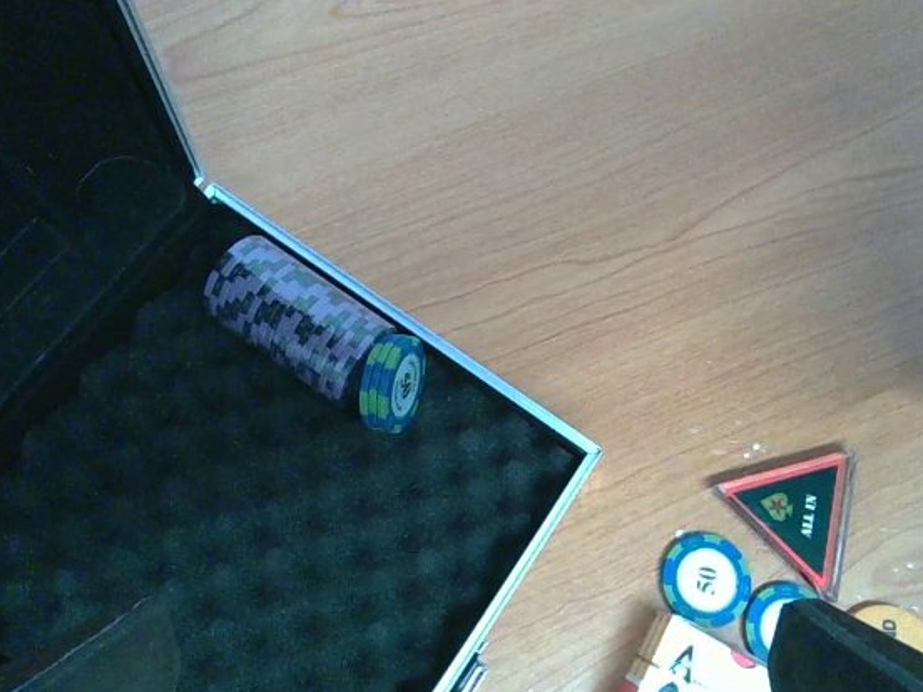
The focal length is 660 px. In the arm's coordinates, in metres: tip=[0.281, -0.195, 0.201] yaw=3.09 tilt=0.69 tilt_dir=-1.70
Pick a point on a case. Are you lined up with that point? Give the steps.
Case: at (131, 458)
Spot straight below the gripper: (444, 599)
Gap right in the image: about -0.129 m
Gap up in the image: about 0.055 m
Image right, in the arm's axes = (cos(yaw), sin(yaw)) = (cos(3.09), sin(3.09)) = (-0.999, 0.052)
Image up, in the arm's axes = (-sin(yaw), cos(yaw)) = (-0.052, -0.999)
Move = gap right * image right + gap up * image up = -0.129 * (-0.999, 0.052) + 0.055 * (-0.052, -0.999) = (0.126, -0.062) m
New position = tip + move = (0.281, -0.195) + (0.126, -0.062) = (0.407, -0.257) m
Length of the move = sqrt(0.126^2 + (-0.062)^2) = 0.140 m
Lined up (within 0.02 m)? 0.140 >= 0.02, so no
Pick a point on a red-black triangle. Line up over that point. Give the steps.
Red-black triangle: at (796, 502)
Spot straight below the gripper: (444, 599)
Gap right in the image: about 0.158 m
Gap up in the image: about 0.041 m
Image right, in the arm's axes = (cos(yaw), sin(yaw)) = (cos(3.09), sin(3.09)) = (-0.999, 0.052)
Image up, in the arm's axes = (-sin(yaw), cos(yaw)) = (-0.052, -0.999)
Move = gap right * image right + gap up * image up = 0.158 * (-0.999, 0.052) + 0.041 * (-0.052, -0.999) = (-0.160, -0.033) m
New position = tip + move = (0.281, -0.195) + (-0.160, -0.033) = (0.121, -0.228) m
Length of the move = sqrt((-0.160)^2 + (-0.033)^2) = 0.163 m
Lined up before moving (within 0.02 m)? 0.163 >= 0.02, so no
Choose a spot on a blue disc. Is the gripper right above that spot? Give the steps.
Blue disc: at (706, 584)
Spot straight below the gripper: (444, 599)
Gap right in the image: about 0.114 m
Gap up in the image: about 0.006 m
Image right, in the arm's axes = (cos(yaw), sin(yaw)) = (cos(3.09), sin(3.09)) = (-0.999, 0.052)
Image up, in the arm's axes = (-sin(yaw), cos(yaw)) = (-0.052, -0.999)
Move = gap right * image right + gap up * image up = 0.114 * (-0.999, 0.052) + 0.006 * (-0.052, -0.999) = (-0.114, 0.000) m
New position = tip + move = (0.281, -0.195) + (-0.114, 0.000) = (0.167, -0.195) m
Length of the move = sqrt((-0.114)^2 + 0.000^2) = 0.114 m
Lined up (within 0.02 m)? 0.114 >= 0.02, so no
